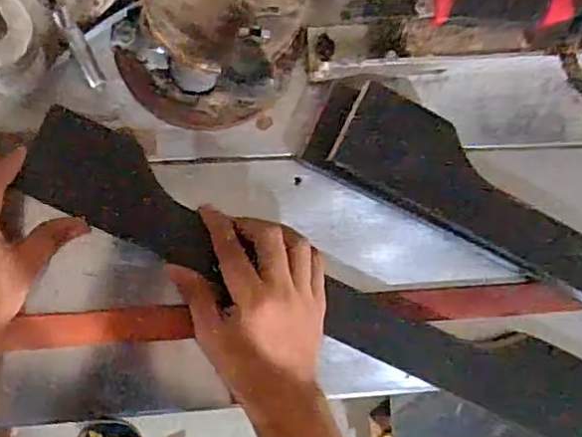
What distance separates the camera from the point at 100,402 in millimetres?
517

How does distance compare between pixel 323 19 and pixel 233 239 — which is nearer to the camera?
pixel 233 239

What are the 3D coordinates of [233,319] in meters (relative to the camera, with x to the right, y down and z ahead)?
(-0.051, 0.081, 0.491)

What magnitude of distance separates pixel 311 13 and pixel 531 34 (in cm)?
18.2

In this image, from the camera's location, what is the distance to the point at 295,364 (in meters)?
0.487

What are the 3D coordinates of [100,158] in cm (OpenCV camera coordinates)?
(-16.8, -5.2, 50.7)

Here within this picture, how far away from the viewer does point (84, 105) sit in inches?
19.63

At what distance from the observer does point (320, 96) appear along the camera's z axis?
553mm

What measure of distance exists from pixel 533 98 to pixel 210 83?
0.310 metres

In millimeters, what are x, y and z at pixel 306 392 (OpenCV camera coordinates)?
(8, 137, 489)

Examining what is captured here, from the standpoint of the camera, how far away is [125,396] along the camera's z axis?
52.1 cm

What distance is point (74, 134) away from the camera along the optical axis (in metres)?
0.498

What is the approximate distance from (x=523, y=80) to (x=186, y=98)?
310 mm

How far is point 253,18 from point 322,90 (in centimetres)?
16.5

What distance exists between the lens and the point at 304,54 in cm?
55.7

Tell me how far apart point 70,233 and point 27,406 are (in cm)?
15.6

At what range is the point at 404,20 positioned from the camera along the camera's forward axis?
1.748 feet

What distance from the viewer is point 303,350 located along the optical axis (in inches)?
19.44
